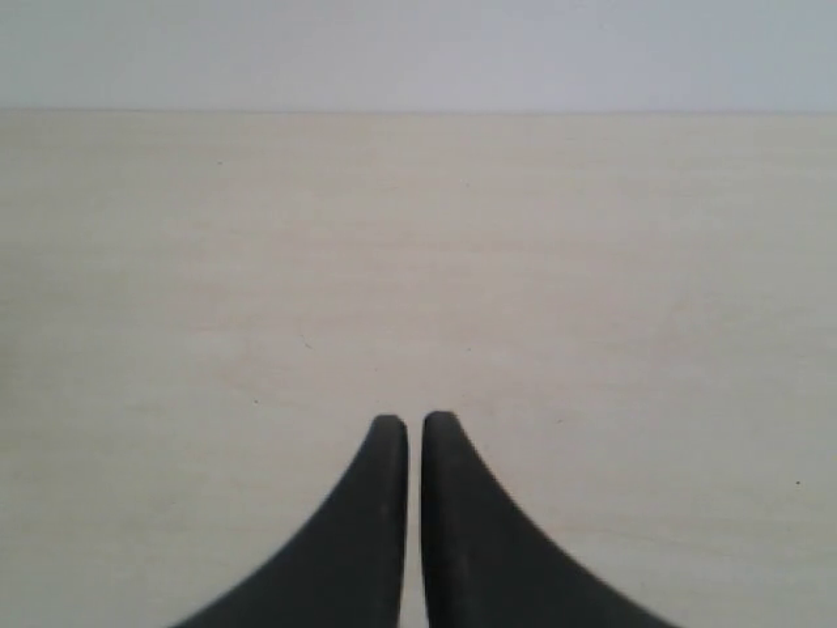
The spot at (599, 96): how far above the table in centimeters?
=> 1.7
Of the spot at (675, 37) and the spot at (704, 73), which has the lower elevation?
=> spot at (704, 73)
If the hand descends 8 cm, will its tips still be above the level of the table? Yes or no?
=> Yes
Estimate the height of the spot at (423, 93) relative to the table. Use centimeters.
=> 2.0
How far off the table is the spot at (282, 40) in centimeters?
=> 7.1
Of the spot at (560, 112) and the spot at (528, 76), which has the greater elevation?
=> spot at (528, 76)
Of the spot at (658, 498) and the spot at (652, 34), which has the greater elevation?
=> spot at (652, 34)
